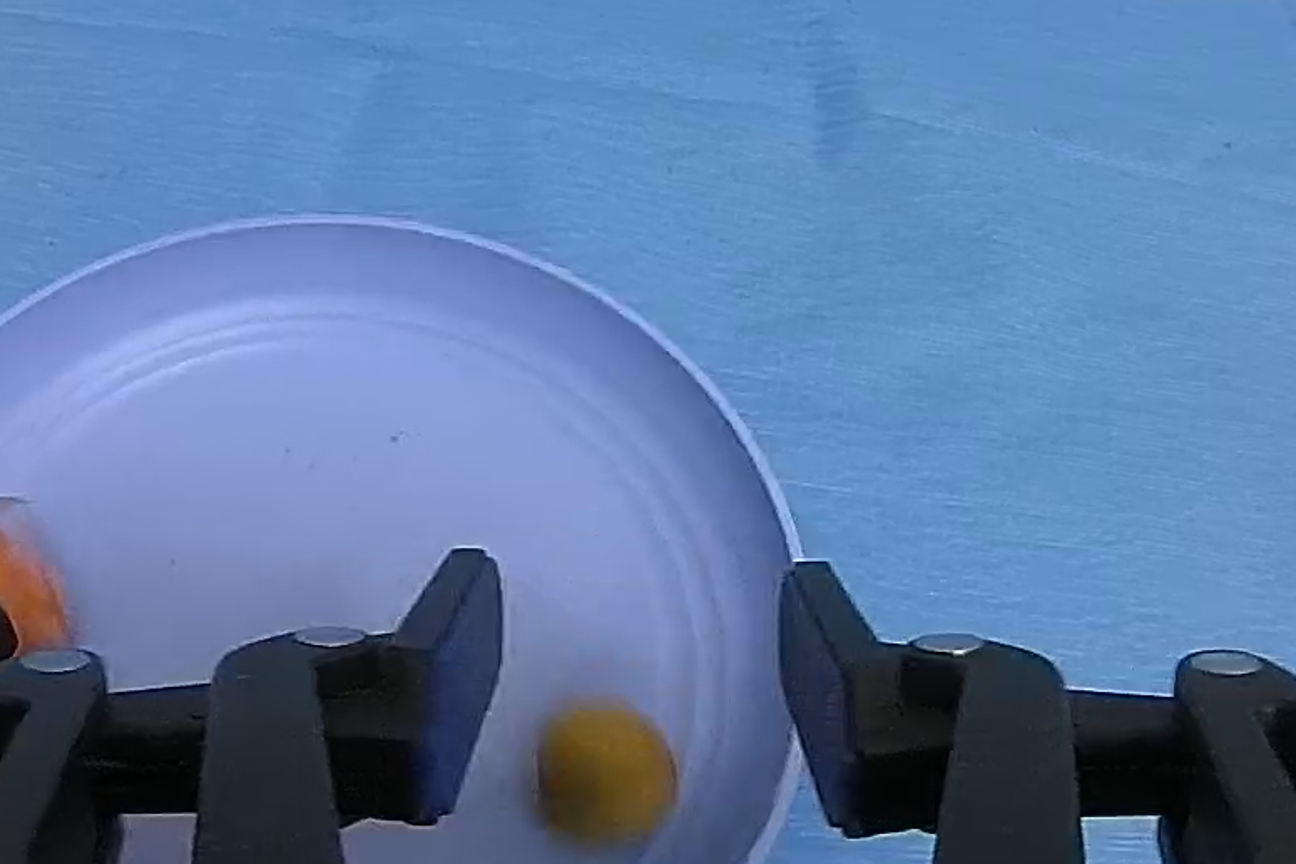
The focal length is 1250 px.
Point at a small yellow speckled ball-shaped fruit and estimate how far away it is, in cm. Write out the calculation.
Position in the image: (611, 782)
Opposite edges: (535, 773), (676, 773)
Size in pixels = 676 - 535 = 141 px
Actual size ≈ 2.6 cm
Depth = focal length × actual size / size in pixels = 1250 × 2.6 / 141 = 23.0 cm
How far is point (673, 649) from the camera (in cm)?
24.6
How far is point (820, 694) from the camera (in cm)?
10.8
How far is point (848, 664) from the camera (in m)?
0.103
